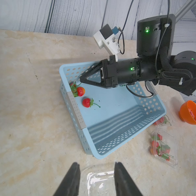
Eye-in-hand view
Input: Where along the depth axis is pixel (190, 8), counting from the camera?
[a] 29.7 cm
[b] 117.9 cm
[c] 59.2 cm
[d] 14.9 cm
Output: c
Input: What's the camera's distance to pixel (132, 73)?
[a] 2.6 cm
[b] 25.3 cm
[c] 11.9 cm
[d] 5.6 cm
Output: b
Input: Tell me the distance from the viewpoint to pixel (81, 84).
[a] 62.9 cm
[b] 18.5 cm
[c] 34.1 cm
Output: c
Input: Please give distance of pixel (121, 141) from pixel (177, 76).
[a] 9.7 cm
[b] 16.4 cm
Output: b
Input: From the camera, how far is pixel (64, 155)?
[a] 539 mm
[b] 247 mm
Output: b
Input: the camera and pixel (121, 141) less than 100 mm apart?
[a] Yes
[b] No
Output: b
